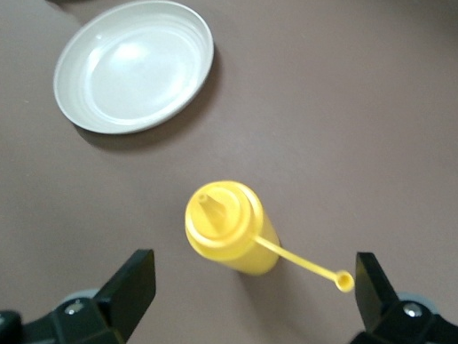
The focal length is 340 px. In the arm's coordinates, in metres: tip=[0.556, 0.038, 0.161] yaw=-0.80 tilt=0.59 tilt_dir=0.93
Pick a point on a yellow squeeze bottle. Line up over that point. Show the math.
Yellow squeeze bottle: pixel (230, 230)
Going straight down, the gripper lands at: (288, 282)
Offset right in the image ≈ -0.018 m
Offset up in the image ≈ 0.017 m
Image right, in the arm's axes = (cos(yaw), sin(yaw)) = (cos(-0.80), sin(-0.80)) = (0.697, -0.717)
Image up, in the arm's axes = (-sin(yaw), cos(yaw)) = (0.717, 0.697)
Move = offset right × image right + offset up × image up = -0.018 × (0.697, -0.717) + 0.017 × (0.717, 0.697) = (0.000, 0.025) m
Goal = tip + move = (0.556, 0.038) + (0.000, 0.025) = (0.556, 0.063) m
Length of the move = √(0.000² + 0.025²) = 0.025 m
Lined up before the move (within 0.02 m)? 0.025 ≥ 0.02, so no
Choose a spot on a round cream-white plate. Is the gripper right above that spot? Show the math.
Round cream-white plate: pixel (133, 67)
Going straight down, the gripper lands at: (288, 282)
Offset right in the image ≈ -0.192 m
Offset up in the image ≈ 0.257 m
Image right, in the arm's axes = (cos(yaw), sin(yaw)) = (cos(-0.80), sin(-0.80)) = (0.697, -0.717)
Image up, in the arm's axes = (-sin(yaw), cos(yaw)) = (0.717, 0.697)
Move = offset right × image right + offset up × image up = -0.192 × (0.697, -0.717) + 0.257 × (0.717, 0.697) = (0.050, 0.317) m
Goal = tip + move = (0.556, 0.038) + (0.050, 0.317) = (0.606, 0.355) m
Length of the move = √(0.050² + 0.317²) = 0.321 m
Lined up (within 0.02 m)? 0.321 ≥ 0.02, so no
